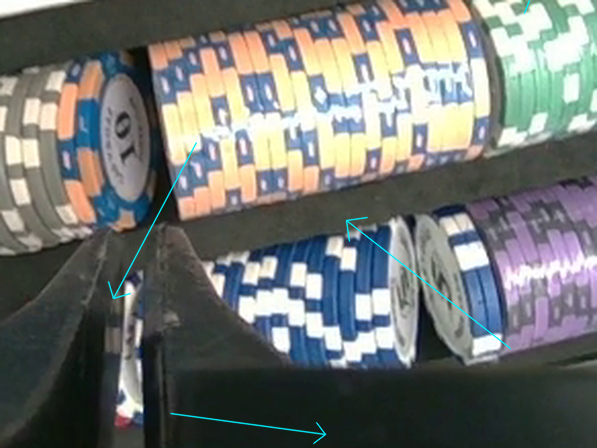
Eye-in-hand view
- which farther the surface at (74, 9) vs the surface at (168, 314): surface at (74, 9)
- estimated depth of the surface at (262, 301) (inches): 8.0
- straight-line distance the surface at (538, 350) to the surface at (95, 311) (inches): 5.7
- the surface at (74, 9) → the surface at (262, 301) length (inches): 3.0
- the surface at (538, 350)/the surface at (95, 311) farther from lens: surface at (538, 350)
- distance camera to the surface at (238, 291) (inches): 8.0
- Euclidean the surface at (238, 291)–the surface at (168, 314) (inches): 4.0
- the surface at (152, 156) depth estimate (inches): 7.2
